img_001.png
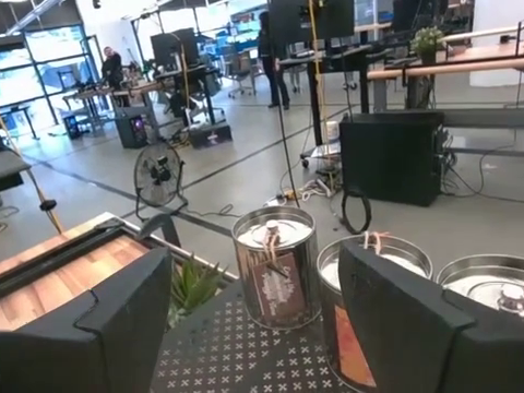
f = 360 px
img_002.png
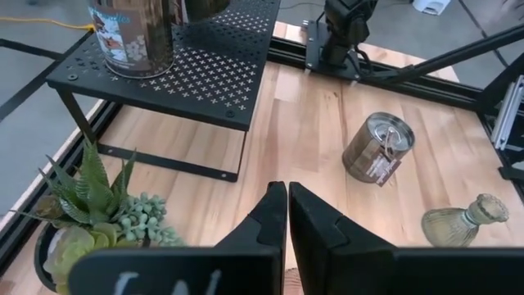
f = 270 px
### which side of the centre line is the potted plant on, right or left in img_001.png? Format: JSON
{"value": "right"}

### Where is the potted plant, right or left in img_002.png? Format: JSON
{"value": "left"}

